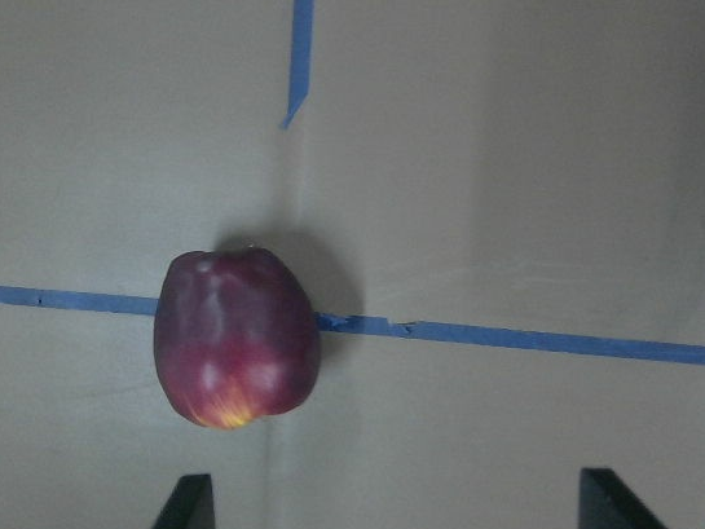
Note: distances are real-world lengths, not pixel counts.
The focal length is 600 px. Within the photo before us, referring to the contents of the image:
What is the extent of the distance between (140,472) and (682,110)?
34.3 centimetres

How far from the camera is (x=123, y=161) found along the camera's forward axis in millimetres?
313

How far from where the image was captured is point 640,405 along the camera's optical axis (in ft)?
1.03

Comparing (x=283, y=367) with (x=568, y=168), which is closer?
(x=283, y=367)

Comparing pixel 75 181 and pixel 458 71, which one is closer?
pixel 458 71

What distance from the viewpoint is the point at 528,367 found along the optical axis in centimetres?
31.6

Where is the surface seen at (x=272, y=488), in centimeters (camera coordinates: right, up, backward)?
(-4.5, -12.6, -33.7)

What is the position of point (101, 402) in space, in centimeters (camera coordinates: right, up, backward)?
(-14.1, -7.8, -33.6)

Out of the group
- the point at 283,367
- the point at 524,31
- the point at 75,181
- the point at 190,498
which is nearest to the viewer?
the point at 190,498

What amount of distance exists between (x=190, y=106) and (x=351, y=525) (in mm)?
244

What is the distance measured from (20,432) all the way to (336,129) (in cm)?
24.9

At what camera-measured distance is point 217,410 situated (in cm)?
26.1

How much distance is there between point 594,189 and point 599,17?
8.1 centimetres

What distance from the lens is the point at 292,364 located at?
26.3cm

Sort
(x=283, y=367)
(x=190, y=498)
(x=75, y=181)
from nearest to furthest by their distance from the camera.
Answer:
(x=190, y=498), (x=283, y=367), (x=75, y=181)

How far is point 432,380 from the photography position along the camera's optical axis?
32.0 centimetres

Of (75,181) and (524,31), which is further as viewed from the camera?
(75,181)

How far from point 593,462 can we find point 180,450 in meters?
0.23

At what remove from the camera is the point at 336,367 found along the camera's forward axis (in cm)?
32.3

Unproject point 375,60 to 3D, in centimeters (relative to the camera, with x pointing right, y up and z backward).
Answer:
(1.1, 10.0, -29.6)

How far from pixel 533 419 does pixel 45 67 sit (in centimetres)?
31.3

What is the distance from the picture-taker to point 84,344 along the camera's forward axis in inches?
13.02

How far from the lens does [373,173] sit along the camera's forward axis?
0.30 m
